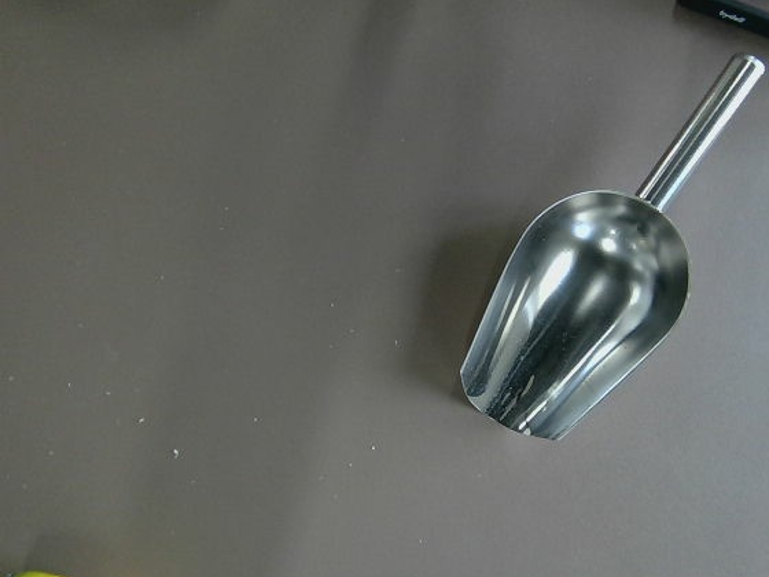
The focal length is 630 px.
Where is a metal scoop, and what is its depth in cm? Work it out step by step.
Position in the image: (591, 293)
Edges: (578, 194), (684, 300)
Span in pixels = √((684 - 578)² + (300 - 194)²) = 150 px
Real span ≈ 8.1 cm
Depth = focal length · real span / span in pixels = 630 · 8.1 / 150 = 34.0 cm
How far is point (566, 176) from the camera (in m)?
0.382
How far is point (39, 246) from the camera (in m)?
0.362
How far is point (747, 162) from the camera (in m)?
0.389
